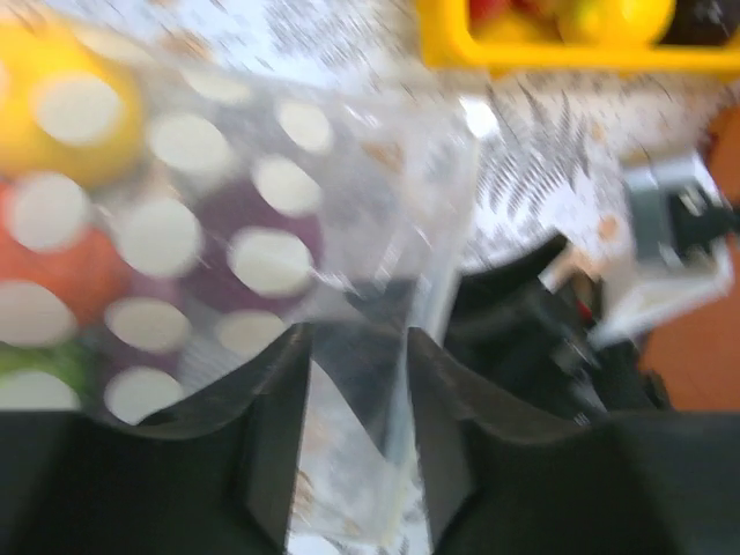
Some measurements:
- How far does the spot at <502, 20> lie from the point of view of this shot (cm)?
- 32.3 cm
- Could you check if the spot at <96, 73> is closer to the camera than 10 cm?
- No
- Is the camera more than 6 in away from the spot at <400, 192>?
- Yes
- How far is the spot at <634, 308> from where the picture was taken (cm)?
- 15.8 cm
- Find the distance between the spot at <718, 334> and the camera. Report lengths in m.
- 0.344 m
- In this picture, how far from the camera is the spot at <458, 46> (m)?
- 0.251 m
